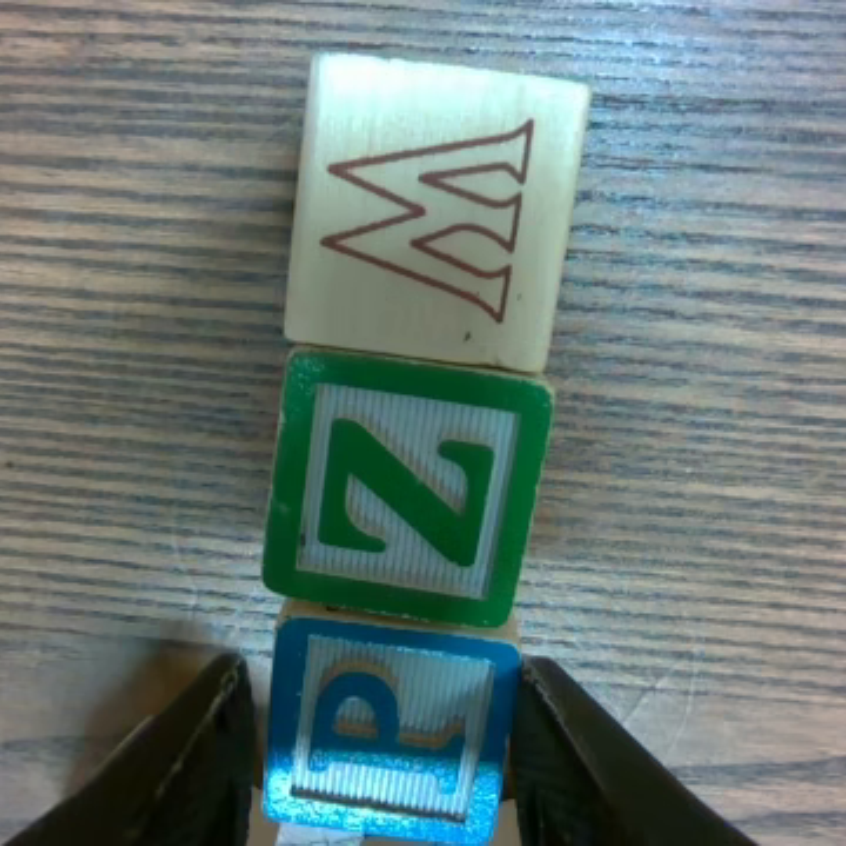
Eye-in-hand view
Measured from the camera, the whitish block near [440, 144] is 7.9 centimeters away.
Measured from the camera, the blue-faced wooden letter cube near [393, 694] is 9.3 centimeters away.
Measured from the camera, the green-faced cube near [414, 438] is 8.6 centimeters away.
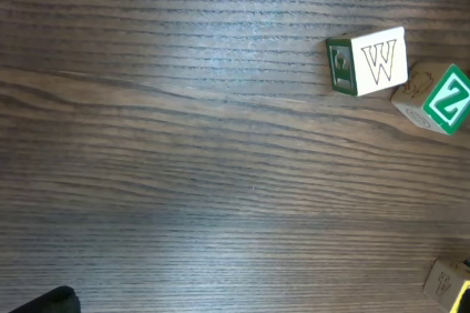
Measured from the camera, the pale block near [368, 56] is 18.2 centimeters away.
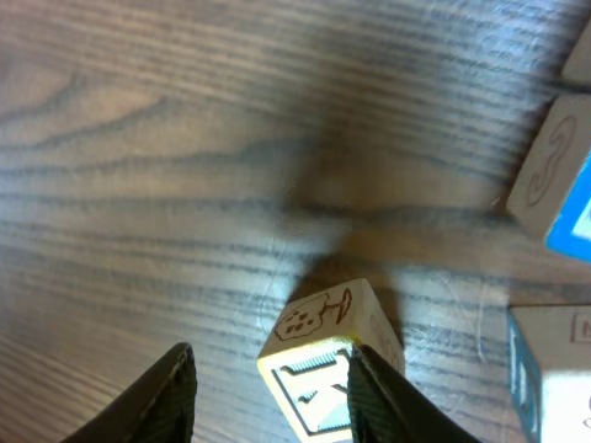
Measured from the camera, the blue-faced wooden letter cube near [586, 201] is 7.3 centimeters away.
